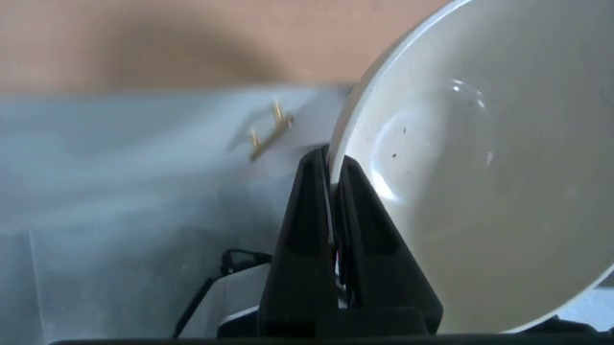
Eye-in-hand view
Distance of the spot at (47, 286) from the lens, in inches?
It's about 27.6 inches away.
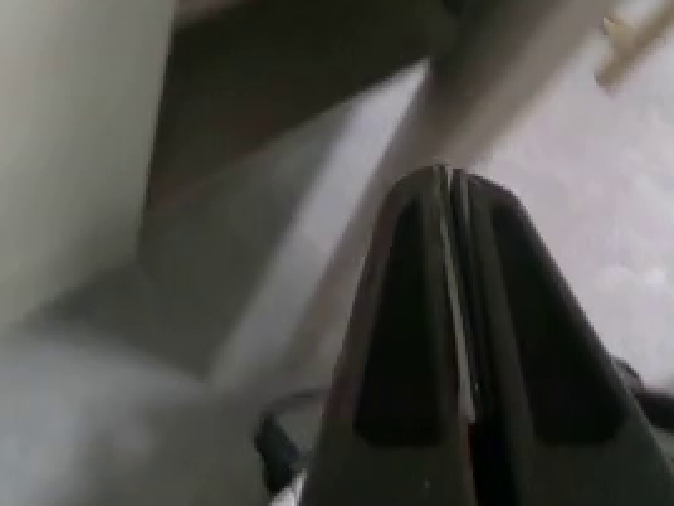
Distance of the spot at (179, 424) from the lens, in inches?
It's about 30.8 inches away.
